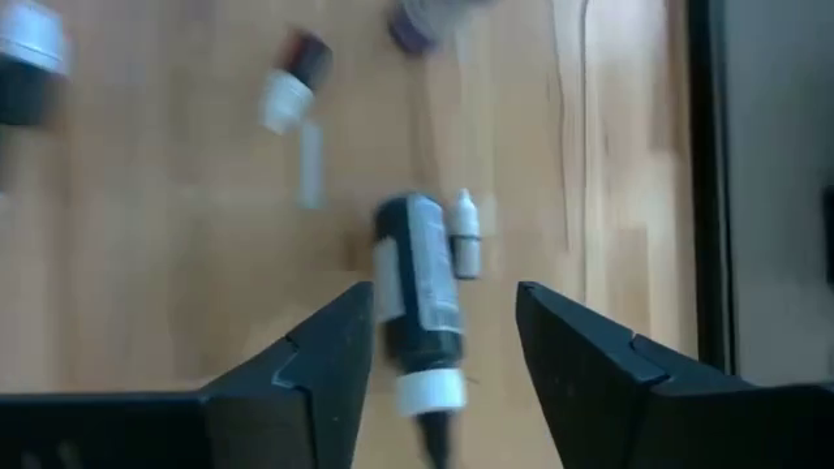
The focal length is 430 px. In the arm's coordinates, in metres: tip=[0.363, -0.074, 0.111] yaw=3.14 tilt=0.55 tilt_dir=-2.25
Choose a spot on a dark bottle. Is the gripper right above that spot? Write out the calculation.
Dark bottle: at (420, 302)
Where the gripper would land: (352, 281)
Gap right in the image ≈ 0.015 m
Gap up in the image ≈ -0.006 m
Image right, in the arm's axes = (cos(yaw), sin(yaw)) = (cos(3.14), sin(3.14)) = (-1.000, 0.002)
Image up, in the arm's axes = (-sin(yaw), cos(yaw)) = (-0.002, -1.000)
Move = gap right * image right + gap up * image up = 0.015 * (-1.000, 0.002) + (-0.006) * (-0.002, -1.000) = (-0.015, 0.006) m
Goal = tip + move = (0.363, -0.074) + (-0.015, 0.006) = (0.348, -0.068) m
Length of the move = sqrt((-0.015)^2 + 0.006^2) = 0.016 m
Lined up (within 0.02 m)? 0.016 < 0.02, so yes
